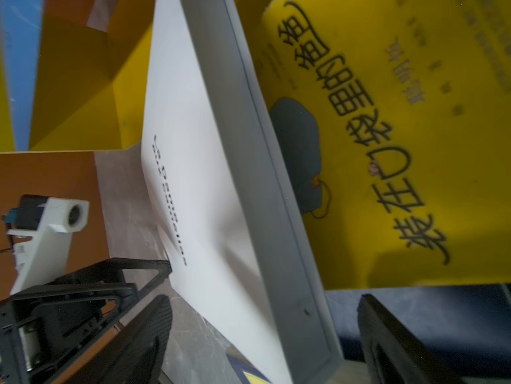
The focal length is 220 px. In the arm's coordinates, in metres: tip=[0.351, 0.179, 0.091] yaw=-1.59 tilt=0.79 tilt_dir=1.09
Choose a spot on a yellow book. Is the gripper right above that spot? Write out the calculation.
Yellow book: pixel (435, 140)
Where the gripper would land: (260, 306)
Gap right in the picture ~ 0.051 m
Gap up in the picture ~ 0.065 m
Picture right, in the arm's axes = (cos(yaw), sin(yaw)) = (cos(-1.59), sin(-1.59)) = (-0.019, -1.000)
Picture up, in the arm's axes = (-sin(yaw), cos(yaw)) = (1.000, -0.019)
Move = gap right * picture right + gap up * picture up = 0.051 * (-0.019, -1.000) + 0.065 * (1.000, -0.019) = (0.064, -0.052) m
New position = tip + move = (0.351, 0.179) + (0.064, -0.052) = (0.415, 0.127) m
Length of the move = sqrt(0.064**2 + (-0.052)**2) = 0.082 m
Lined up (within 0.02 m)? 0.082 >= 0.02, so no
